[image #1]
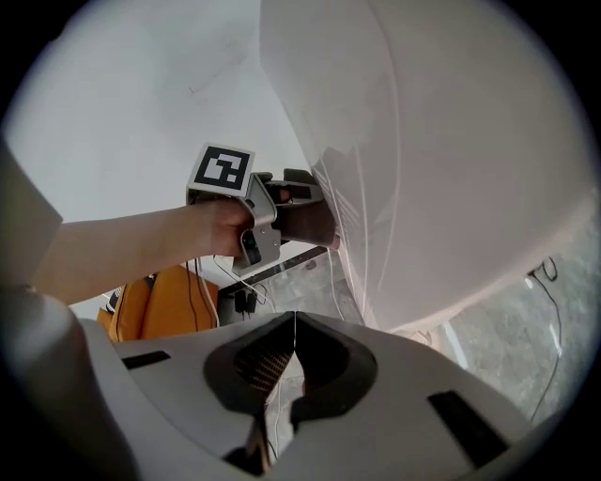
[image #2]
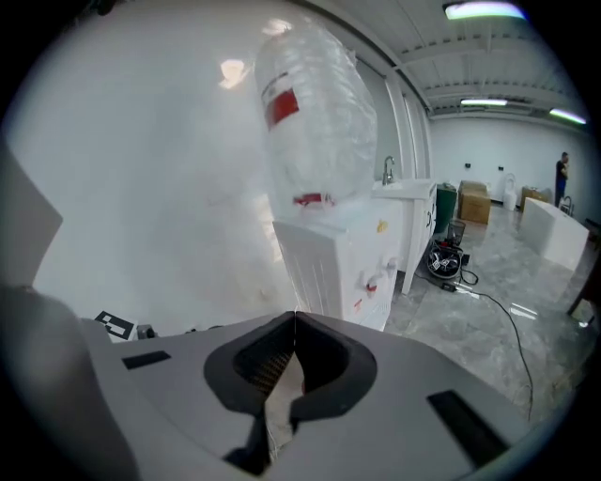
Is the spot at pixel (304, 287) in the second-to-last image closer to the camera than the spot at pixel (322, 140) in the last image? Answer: No.
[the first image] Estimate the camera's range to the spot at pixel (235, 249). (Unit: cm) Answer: 16.6 cm.
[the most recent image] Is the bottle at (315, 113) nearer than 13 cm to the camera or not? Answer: No.
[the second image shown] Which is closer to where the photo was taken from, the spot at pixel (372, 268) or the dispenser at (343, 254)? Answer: The dispenser at (343, 254).
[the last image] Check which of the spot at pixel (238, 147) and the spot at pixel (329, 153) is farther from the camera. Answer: The spot at pixel (238, 147).
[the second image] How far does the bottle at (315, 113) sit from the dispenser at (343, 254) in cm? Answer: 27.3 cm.
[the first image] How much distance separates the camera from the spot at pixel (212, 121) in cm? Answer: 30.1 cm.
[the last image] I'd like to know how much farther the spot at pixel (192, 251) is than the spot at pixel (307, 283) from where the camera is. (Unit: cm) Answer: 12.8 cm.
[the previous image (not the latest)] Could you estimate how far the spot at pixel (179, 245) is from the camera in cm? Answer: 12.4 cm.
